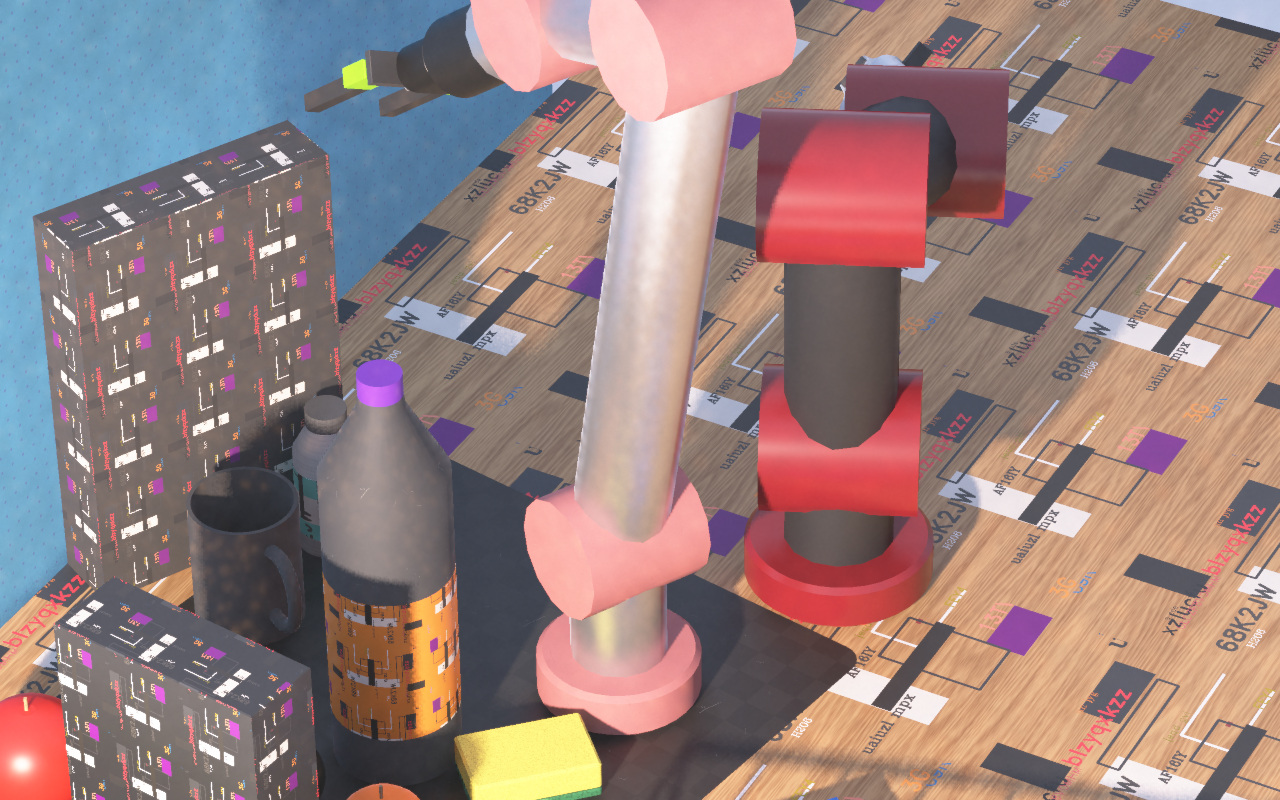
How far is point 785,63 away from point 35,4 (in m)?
0.878

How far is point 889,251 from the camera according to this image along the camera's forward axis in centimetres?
314.8

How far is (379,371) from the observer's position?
3094 millimetres

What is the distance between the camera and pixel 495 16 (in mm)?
3148

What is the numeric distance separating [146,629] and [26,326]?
764 mm

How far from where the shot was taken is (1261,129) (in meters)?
3.876

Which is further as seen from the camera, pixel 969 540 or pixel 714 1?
pixel 969 540

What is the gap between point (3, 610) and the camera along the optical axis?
12.540ft

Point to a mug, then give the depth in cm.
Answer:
(247, 553), 331.3 cm

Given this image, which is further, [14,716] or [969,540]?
[969,540]

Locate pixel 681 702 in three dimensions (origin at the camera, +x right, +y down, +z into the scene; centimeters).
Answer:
(2.8, 20.6, 328.5)

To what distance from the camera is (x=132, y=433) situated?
3.336 meters

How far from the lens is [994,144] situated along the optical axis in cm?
324.6

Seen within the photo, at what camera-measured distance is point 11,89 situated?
142.22 inches

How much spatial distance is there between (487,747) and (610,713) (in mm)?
91

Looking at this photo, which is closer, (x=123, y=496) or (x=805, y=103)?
(x=123, y=496)

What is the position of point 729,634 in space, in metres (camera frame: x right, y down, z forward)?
(0.062, 0.163, 3.368)

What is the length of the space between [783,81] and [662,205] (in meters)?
0.976

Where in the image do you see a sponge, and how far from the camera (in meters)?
(530,761), 3.219 meters
